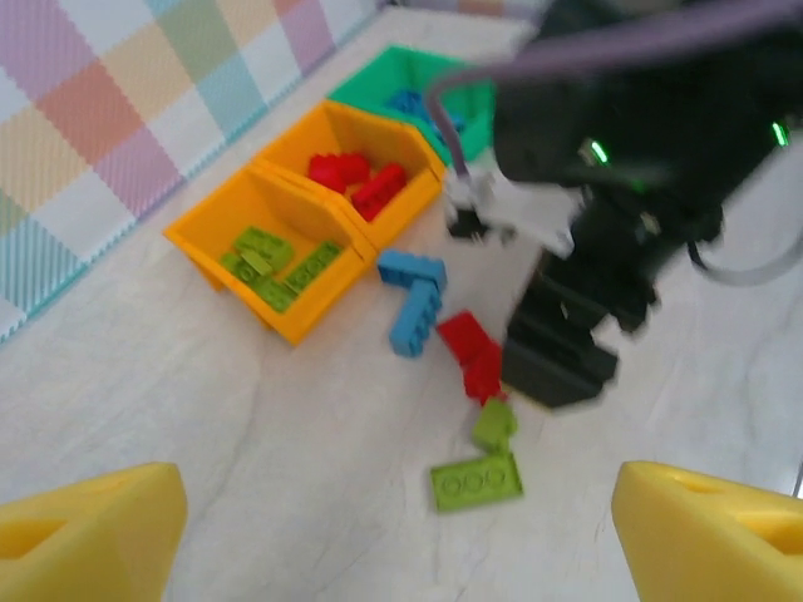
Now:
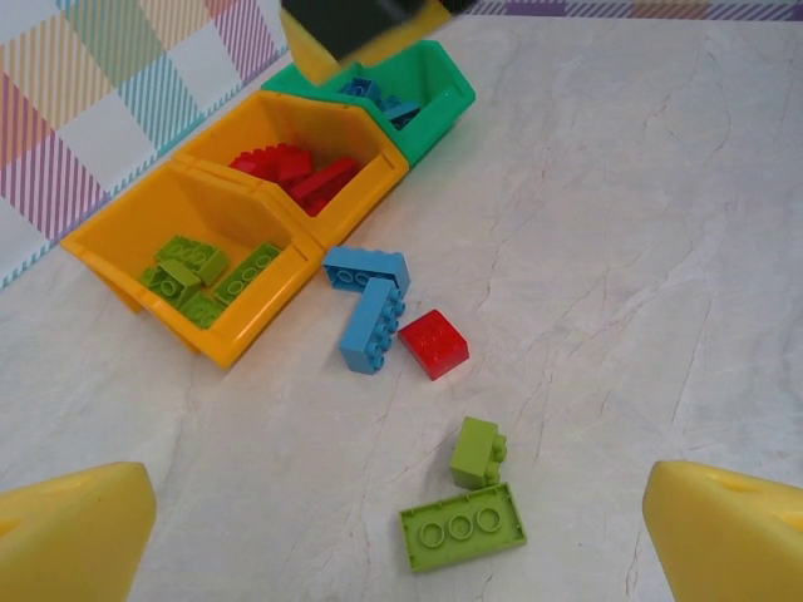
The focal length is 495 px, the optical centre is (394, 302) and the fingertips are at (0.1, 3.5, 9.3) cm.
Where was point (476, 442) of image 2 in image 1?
[493, 419]
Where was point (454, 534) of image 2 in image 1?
[470, 487]
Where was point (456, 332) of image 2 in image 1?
[482, 330]
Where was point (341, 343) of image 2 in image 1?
[391, 333]
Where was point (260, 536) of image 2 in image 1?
[322, 477]
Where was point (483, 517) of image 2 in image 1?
[493, 476]
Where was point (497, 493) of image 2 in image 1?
[504, 459]
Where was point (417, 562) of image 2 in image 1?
[441, 505]
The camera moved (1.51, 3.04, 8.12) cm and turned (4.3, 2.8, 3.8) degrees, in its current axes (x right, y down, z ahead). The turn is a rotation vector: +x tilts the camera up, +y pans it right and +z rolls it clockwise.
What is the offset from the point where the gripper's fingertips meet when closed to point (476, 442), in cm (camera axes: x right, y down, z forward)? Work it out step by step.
Same point in image 1: (493, 419)
Lens distortion: small, but the parallax is too slight for a reliable depth
Estimated depth ~ 27.3 cm
Right of the camera = (x - centre x) * depth / focal length = (476 - 394) * 27.3 / 495 = 4.5 cm
Down from the camera = (y - centre y) * depth / focal length = (442 - 302) * 27.3 / 495 = 7.7 cm
From the fingertips = (right, down, depth) - fingertips = (4.5, 7.7, 27.3) - (0.1, 3.5, 9.3) = (4.4, 4.2, 18.0) cm
Between the fingers? no
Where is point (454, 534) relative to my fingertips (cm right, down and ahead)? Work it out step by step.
Same point in image 1: (470, 487)
Lens distortion: small, but the parallax is too slight for a reliable depth
Estimated depth ~ 26.4 cm
Right of the camera ~ 3.3 cm
Down from the camera ~ 12.5 cm
From the fingertips = (right, down, depth) - fingertips = (3.3, 12.5, 26.4) - (0.1, 3.5, 9.3) = (3.2, 9.0, 17.1) cm
Between the fingers? no
